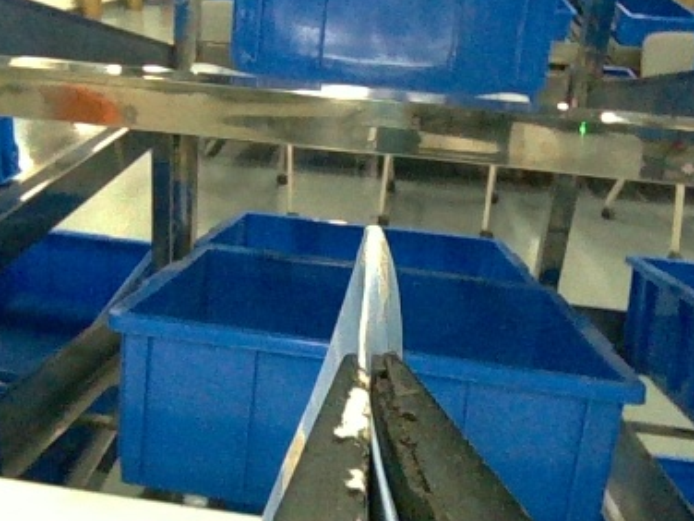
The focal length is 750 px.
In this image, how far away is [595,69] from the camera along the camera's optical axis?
1.141 m

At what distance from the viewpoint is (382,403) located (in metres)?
0.091

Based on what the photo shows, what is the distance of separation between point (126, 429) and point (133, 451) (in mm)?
23

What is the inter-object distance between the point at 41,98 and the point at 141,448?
1.123 feet

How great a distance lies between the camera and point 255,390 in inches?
26.47

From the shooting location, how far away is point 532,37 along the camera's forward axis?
0.746 m

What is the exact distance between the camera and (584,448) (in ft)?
2.187

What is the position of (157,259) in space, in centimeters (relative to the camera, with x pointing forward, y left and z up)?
(135.4, 34.9, 0.1)

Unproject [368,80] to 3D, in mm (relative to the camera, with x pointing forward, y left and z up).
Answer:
(772, -21, 188)

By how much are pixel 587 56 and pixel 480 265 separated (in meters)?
0.367

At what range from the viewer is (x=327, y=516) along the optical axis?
7.1cm

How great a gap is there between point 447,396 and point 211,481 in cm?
23.2

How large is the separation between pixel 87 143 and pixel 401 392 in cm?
101.7

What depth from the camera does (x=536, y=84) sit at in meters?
0.763

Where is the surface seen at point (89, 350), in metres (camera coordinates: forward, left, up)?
(0.982, 0.345, -0.120)

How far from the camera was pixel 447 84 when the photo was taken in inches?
30.01

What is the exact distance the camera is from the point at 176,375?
2.211 ft
